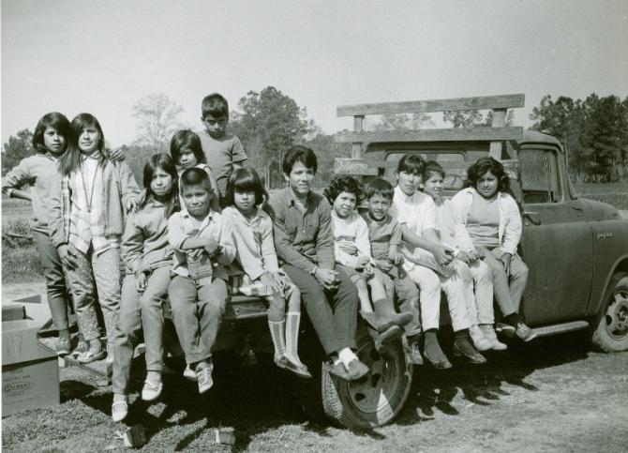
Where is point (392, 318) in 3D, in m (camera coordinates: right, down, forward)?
(0.50, 0.58, 3.70)

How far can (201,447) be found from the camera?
360 centimetres

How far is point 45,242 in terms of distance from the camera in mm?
4367

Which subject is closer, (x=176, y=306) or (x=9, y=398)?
(x=176, y=306)

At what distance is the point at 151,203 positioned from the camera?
12.9 feet

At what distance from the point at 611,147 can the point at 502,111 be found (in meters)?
6.55

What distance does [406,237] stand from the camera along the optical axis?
4496mm

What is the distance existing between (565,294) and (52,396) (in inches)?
173

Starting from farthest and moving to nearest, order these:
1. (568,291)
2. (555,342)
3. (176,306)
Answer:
1. (555,342)
2. (568,291)
3. (176,306)

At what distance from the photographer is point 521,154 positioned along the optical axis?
535cm

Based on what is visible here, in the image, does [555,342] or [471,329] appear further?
[555,342]

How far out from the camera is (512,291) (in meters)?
4.66

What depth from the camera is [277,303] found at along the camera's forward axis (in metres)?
3.52

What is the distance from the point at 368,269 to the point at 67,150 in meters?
2.35

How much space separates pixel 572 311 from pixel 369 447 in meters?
2.79

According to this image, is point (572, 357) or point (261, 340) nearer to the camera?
point (261, 340)

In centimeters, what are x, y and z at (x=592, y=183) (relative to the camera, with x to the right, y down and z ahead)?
(654, -101, 1371)

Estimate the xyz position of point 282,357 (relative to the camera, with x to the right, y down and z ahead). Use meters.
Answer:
(-0.19, 0.77, 3.45)

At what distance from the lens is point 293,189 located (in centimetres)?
410

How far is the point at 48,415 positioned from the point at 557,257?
14.2 ft

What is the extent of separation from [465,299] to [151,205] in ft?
7.74

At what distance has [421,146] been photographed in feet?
19.3

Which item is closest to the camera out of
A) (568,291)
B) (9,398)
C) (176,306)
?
(176,306)
